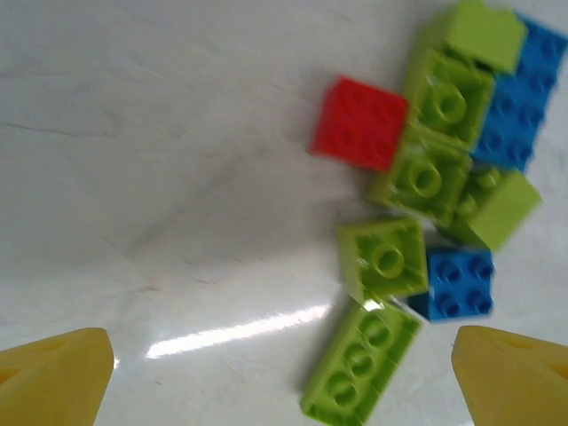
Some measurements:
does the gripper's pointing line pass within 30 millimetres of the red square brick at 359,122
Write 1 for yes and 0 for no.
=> 0
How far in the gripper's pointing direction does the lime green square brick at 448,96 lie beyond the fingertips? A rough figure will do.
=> Still 8 centimetres.
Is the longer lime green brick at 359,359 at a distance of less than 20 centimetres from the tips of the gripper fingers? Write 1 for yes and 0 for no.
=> 1
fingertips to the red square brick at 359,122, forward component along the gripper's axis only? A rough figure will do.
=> 8 centimetres from the fingertips.
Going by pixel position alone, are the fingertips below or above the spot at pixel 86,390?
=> The fingertips appear above the spot at pixel 86,390 in the picture.
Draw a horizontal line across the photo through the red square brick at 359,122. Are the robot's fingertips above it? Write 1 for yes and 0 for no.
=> 0.
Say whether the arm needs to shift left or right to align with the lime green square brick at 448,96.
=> Right, as far as I can tell.
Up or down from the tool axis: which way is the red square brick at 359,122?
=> The gripper should go up.
